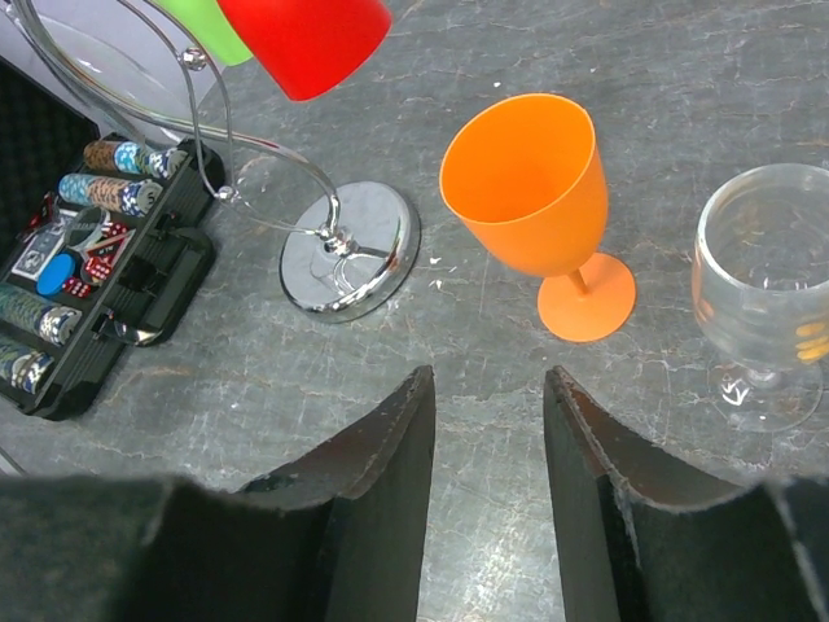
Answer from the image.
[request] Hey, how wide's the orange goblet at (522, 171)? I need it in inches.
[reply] About 2.9 inches
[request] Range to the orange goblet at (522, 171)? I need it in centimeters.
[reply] About 33.4 centimeters
